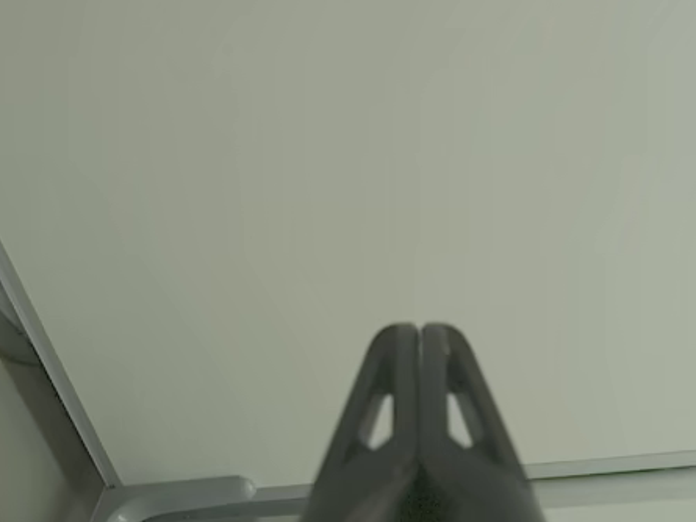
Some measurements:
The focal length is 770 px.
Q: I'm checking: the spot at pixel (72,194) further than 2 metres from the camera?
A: No
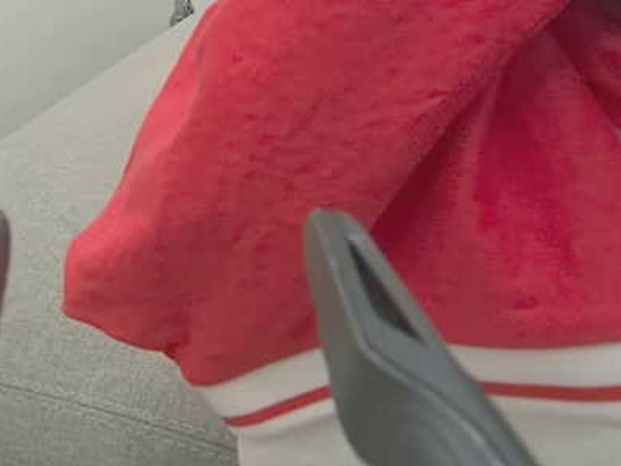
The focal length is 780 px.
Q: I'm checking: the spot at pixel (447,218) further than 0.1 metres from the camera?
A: Yes
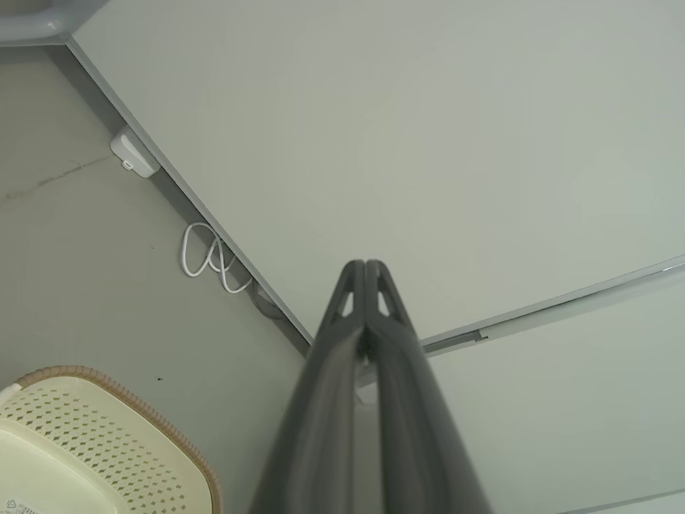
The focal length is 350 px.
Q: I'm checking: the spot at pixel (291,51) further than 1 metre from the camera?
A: No
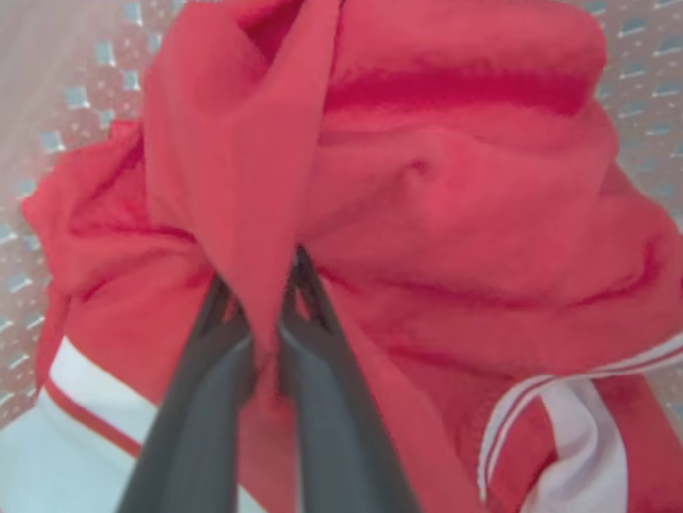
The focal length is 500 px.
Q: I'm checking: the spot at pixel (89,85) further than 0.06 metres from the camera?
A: Yes
